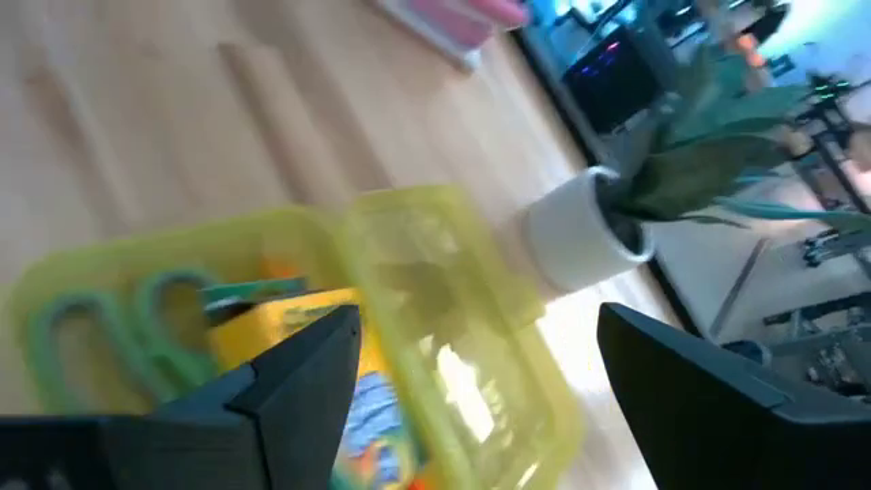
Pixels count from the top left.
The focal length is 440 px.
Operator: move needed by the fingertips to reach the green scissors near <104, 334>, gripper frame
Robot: left by 6.2 in, down by 1.8 in, forward by 2.6 in
